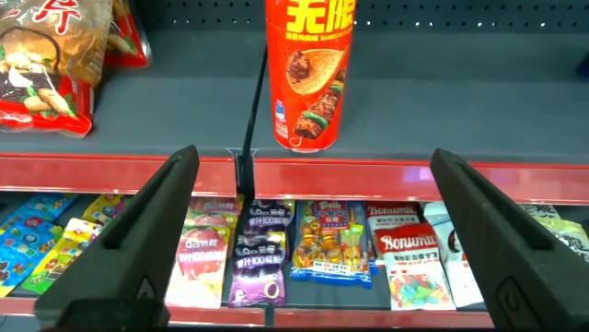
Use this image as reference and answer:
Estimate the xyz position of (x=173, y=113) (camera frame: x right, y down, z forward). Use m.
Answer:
(-0.130, -0.061, 0.325)

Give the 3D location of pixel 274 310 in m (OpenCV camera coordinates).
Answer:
(-0.037, 0.263, 0.570)

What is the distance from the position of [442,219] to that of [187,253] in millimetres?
535

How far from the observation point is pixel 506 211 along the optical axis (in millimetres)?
89

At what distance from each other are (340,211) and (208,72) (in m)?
0.416

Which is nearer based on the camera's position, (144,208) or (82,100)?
(144,208)

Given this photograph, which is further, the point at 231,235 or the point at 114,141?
the point at 231,235

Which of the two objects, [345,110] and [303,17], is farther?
[345,110]

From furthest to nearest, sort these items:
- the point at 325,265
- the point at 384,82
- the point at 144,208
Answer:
the point at 325,265, the point at 384,82, the point at 144,208

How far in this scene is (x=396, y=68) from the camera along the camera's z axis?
393mm

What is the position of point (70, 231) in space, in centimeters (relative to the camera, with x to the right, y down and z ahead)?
(-49.4, 13.3, 66.4)

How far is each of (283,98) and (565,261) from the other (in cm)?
20.3

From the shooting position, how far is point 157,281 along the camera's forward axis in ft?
0.290

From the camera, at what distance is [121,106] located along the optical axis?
0.337m

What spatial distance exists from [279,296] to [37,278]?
48.7cm

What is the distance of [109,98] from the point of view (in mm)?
349

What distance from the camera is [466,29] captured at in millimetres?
472

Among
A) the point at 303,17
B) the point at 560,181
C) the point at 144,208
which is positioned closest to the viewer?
the point at 144,208

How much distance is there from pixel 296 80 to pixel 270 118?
0.300 feet

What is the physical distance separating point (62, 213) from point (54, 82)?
21.76 inches

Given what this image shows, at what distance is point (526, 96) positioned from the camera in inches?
13.74

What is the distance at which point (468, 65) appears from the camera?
0.401 m

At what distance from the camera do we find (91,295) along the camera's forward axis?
6.5 cm
